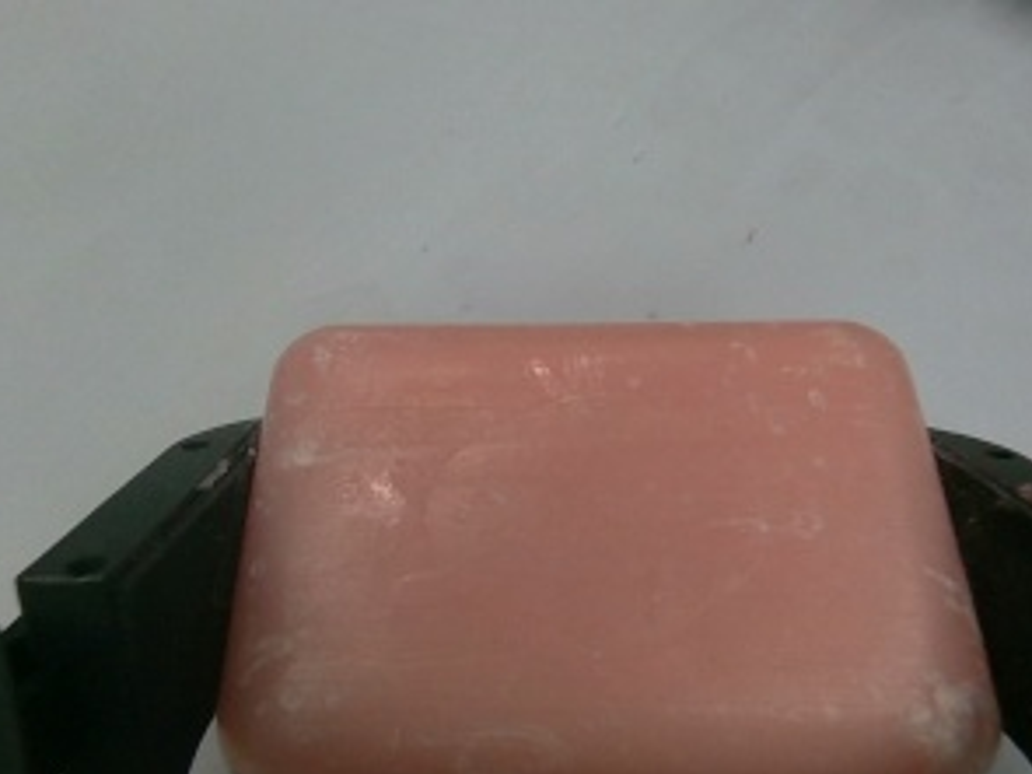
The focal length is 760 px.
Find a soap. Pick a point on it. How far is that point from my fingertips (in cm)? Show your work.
Where the fingertips would meet: pixel (572, 471), depth ~ 11.4 cm
Soap: pixel (603, 590), depth ~ 7.1 cm
Ahead = object depth - fingertip depth = 7.1 - 11.4 = -4.3 cm
Right of the fingertips ~ -0.1 cm
Down from the fingertips ~ 0.8 cm
Distance = sqrt(ahead**2 + right**2 + down**2) = sqrt((-4.3)**2 + (-0.1)**2 + 0.8**2) = 4.4 cm
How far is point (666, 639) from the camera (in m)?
0.07
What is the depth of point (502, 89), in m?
0.16
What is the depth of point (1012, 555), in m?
0.07
